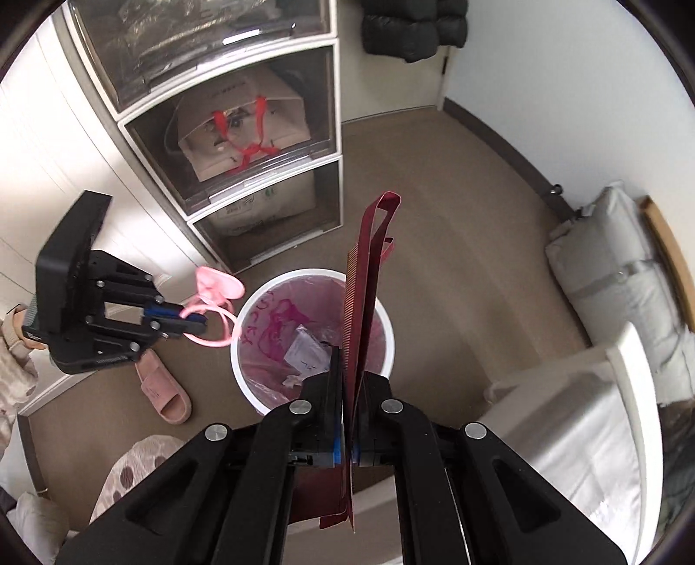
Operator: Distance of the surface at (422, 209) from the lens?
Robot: Maybe 85.0 cm.
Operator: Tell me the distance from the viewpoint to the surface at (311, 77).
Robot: Looks like 38.5 cm.
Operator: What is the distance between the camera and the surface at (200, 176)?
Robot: Approximately 49.7 cm.
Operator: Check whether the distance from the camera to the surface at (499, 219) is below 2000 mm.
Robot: Yep.
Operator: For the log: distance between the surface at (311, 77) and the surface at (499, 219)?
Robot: 78.8 cm
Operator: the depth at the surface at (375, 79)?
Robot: 86.1 cm from the camera.
